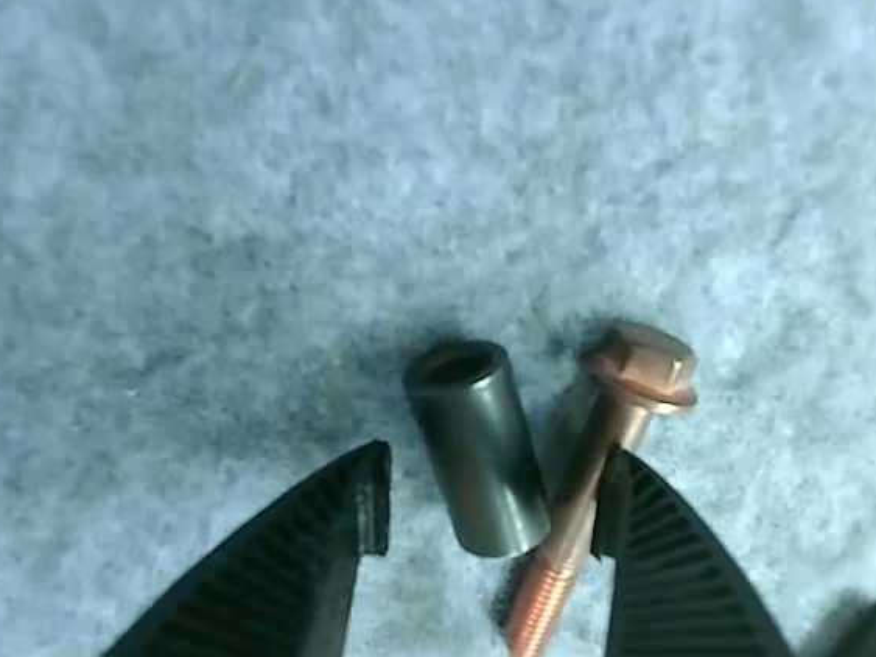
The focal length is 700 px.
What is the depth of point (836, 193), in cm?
12.5
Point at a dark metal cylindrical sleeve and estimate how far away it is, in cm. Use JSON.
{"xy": [459, 386], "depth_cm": 10.7}
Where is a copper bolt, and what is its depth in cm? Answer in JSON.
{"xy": [641, 368], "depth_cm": 11.5}
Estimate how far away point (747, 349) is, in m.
0.133
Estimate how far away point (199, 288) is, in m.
0.112
